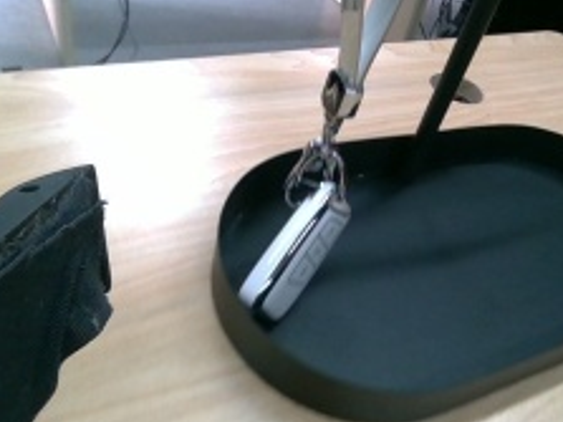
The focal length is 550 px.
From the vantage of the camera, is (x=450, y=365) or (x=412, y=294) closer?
(x=450, y=365)

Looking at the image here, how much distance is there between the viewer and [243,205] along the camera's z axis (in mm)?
289

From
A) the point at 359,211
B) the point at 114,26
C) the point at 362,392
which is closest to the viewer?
the point at 362,392

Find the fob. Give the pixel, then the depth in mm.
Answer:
(296,251), 237 mm

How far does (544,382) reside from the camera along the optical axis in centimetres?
26.0

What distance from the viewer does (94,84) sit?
1.246ft

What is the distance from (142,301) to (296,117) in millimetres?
187

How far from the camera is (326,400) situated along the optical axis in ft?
0.737

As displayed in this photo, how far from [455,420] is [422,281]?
0.075m

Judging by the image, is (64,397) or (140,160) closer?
(64,397)

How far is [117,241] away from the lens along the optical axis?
0.927 feet

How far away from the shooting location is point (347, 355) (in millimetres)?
252

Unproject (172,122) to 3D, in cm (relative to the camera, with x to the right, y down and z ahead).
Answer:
(-7.0, -5.8, 36.2)

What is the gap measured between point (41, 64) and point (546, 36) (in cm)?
146.1

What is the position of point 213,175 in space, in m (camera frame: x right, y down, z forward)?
(-0.040, -0.021, 0.331)

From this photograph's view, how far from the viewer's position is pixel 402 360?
25.5 cm

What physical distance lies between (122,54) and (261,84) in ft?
4.701

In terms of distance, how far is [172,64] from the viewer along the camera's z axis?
0.416 metres
